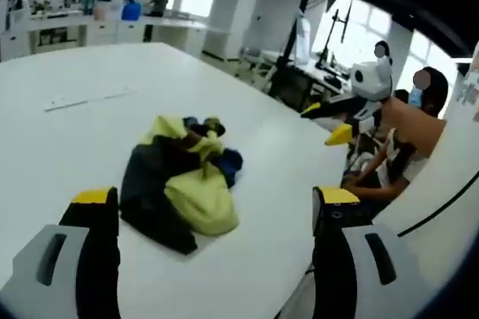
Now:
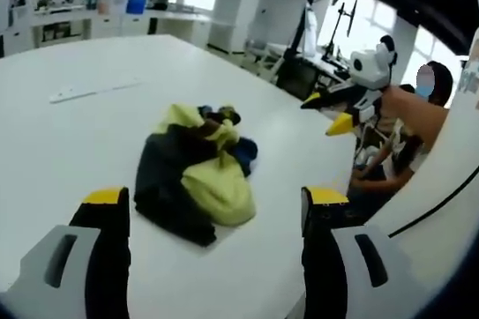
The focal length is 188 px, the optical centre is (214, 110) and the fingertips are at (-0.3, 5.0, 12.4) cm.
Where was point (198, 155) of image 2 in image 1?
[181, 166]
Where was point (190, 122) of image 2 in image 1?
[174, 134]
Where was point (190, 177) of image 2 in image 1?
[172, 188]
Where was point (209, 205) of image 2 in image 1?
[190, 215]
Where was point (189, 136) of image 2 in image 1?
[173, 148]
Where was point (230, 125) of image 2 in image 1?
[214, 137]
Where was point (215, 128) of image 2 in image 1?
[197, 140]
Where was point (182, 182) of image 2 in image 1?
[164, 193]
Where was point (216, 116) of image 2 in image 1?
[200, 128]
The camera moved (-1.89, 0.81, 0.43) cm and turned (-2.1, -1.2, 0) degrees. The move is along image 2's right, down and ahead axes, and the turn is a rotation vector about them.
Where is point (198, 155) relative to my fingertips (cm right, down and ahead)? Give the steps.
Match in image 1: (181, 166)
Lens distortion: small
With the camera's turn undone = (181, 166) rotated by (2.1, 1.2, 0) degrees = (185, 158)
Disparity in x = 185 - 198 = -13 px
Pixels from centre = 185 - 214 = -29 px
Depth = (focal length × move right - pixels from centre × move ahead) / disparity = (188 × (-1.89) - (-29) × 0.43) / (-13) = (-355.32 - (-12.47)) / (-13) = -342.85 / (-13) = 26.4 cm
Right of the camera ≈ -2.2 cm
Down from the camera ≈ 6.5 cm
From the fingertips = (right, down, depth) - fingertips = (-2.2, 6.5, 26.4) - (-0.3, 5.0, 12.4) = (-1.9, 1.5, 14.0) cm
Would the fingertips close on that exact spot? no
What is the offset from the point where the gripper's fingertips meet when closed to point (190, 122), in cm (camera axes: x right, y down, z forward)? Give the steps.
Match in image 1: (174, 134)
Lens distortion: small
With the camera's turn undone = (174, 134) rotated by (2.1, 1.2, 0) degrees = (178, 127)
Disparity in x = 178 - 190 = -12 px
Pixels from centre = 178 - 214 = -36 px
Depth = (focal length × move right - pixels from centre × move ahead) / disparity = (188 × (-1.89) - (-36) × 0.43) / (-12) = (-355.32 - (-15.48)) / (-12) = -339.84 / (-12) = 28.3 cm
Right of the camera = (x - centre x) × depth / focal length = (190 - 214) × 28.3 / 188 = -3.6 cm
Down from the camera = (y - centre y) × depth / focal length = (122 - 110) × 28.3 / 188 = 1.8 cm
From the fingertips = (right, down, depth) - fingertips = (-3.6, 1.8, 28.3) - (-0.3, 5.0, 12.4) = (-3.3, -3.2, 15.9) cm
Would the fingertips close on that exact spot? no
